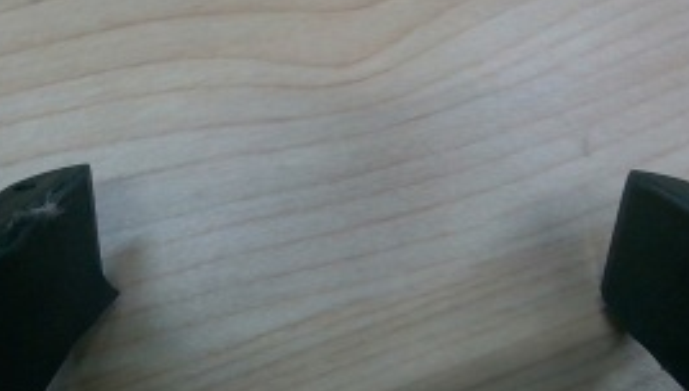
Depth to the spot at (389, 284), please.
10.1 cm
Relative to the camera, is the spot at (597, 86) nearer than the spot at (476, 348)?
no
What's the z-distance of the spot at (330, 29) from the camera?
12.2 cm
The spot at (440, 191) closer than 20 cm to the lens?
yes
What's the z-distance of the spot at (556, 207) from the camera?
10.9 cm
